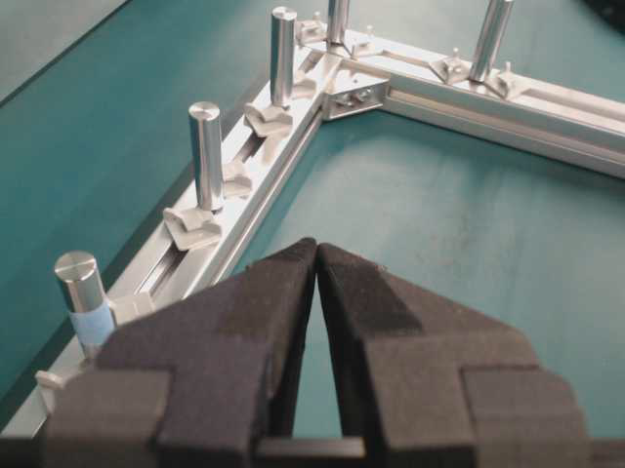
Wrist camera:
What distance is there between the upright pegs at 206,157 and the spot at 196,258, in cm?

4.2

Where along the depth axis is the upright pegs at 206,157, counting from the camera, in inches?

10.0

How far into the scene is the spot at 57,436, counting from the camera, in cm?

8.5

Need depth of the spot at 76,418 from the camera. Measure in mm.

87

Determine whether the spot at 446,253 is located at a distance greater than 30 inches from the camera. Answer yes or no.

No

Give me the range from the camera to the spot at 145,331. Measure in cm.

9.4

